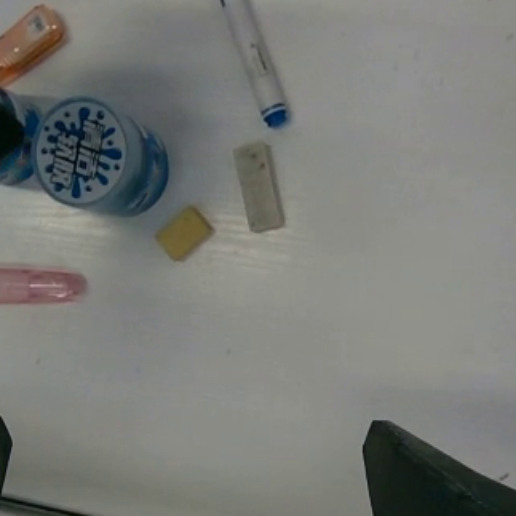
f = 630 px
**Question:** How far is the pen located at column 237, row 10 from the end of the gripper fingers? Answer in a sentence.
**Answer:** Distance from the claw tips to the pen located at column 237, row 10 is estimated at 13.1 in.

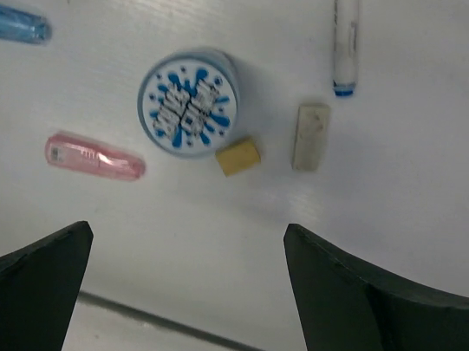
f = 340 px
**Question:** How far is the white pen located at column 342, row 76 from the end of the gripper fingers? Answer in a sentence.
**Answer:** Distance from the claw tips to the white pen located at column 342, row 76 is estimated at 6.8 in.

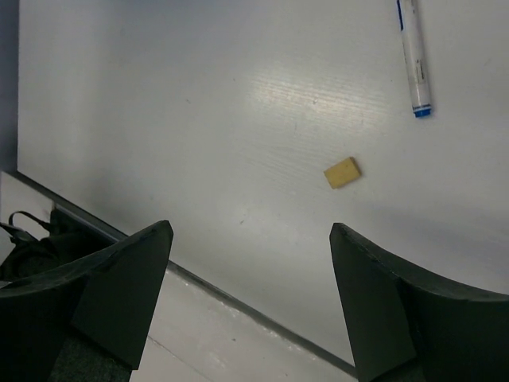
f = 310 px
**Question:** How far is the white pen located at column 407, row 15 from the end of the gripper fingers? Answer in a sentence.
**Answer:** Distance from the claw tips to the white pen located at column 407, row 15 is estimated at 10.0 in.

